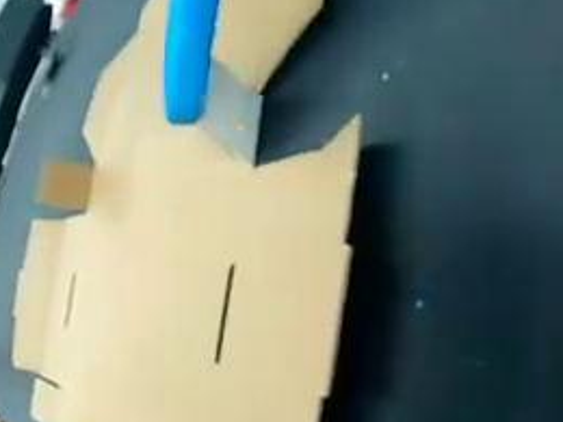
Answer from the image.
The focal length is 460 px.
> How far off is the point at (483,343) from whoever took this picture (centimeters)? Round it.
It's 12cm away.
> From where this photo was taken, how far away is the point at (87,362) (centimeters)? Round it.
28cm or so.
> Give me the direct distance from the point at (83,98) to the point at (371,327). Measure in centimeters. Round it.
Estimated: 44cm.
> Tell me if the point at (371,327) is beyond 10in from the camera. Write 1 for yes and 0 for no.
0
